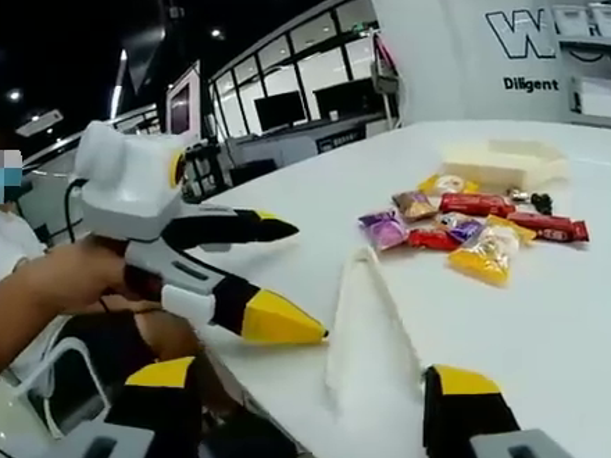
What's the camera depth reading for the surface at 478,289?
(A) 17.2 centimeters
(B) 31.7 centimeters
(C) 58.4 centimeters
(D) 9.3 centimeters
A
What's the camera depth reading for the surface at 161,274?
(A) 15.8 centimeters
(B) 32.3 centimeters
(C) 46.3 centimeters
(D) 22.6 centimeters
A
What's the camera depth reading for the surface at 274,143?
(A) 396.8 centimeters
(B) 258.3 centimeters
B
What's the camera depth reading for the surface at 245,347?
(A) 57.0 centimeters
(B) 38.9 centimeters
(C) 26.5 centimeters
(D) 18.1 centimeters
D
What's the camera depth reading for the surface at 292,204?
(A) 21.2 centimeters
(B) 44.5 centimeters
B
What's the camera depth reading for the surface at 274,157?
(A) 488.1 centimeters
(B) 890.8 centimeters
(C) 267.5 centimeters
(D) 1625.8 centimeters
C
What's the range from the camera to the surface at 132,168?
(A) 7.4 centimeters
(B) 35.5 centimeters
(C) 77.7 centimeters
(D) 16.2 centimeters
D
